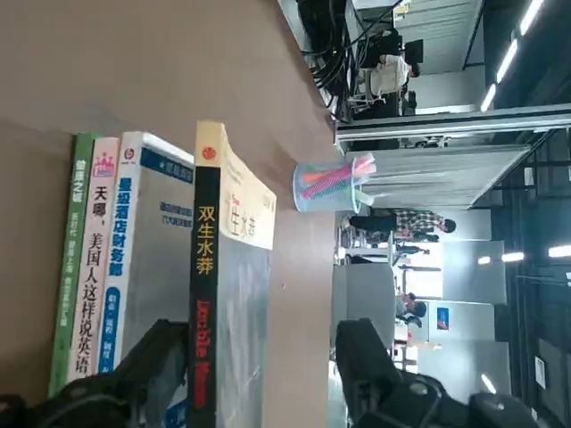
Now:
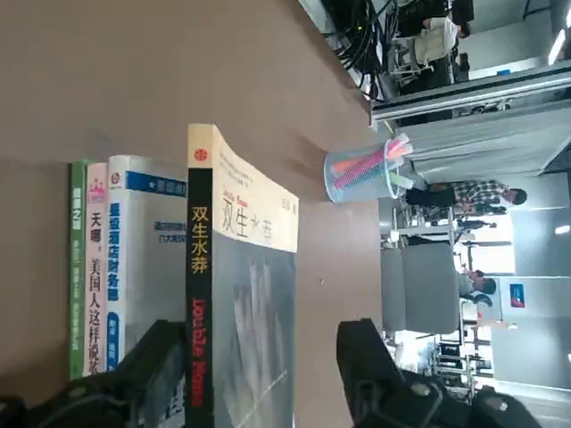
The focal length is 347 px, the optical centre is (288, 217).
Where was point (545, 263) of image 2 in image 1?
[468, 290]
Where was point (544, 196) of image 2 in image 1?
[471, 229]
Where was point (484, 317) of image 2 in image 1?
[413, 338]
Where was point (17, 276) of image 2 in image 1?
[12, 243]
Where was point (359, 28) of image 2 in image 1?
[334, 51]
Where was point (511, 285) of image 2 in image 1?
[439, 309]
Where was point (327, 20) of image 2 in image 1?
[306, 39]
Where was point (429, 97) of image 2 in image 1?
[389, 125]
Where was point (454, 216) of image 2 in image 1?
[394, 240]
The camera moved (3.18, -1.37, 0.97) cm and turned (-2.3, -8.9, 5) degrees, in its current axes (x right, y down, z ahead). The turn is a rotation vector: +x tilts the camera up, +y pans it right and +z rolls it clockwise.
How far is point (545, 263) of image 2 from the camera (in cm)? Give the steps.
In image 1: (468, 290)
Lens distortion: small
Without the rotation = (468, 290) rotated by (2.3, 8.9, -5) degrees = (547, 262)
Parallax in x = 547 − 545 = 2 px, too small to triangulate
Estimated depth ≈ 543.3 cm
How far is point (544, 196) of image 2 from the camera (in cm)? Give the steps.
In image 1: (471, 229)
Lens distortion: small
Without the rotation = (471, 229) rotated by (2.3, 8.9, -5) degrees = (546, 195)
Parallax in x = 546 − 544 = 2 px, too small to triangulate
Estimated depth ≈ 544.7 cm
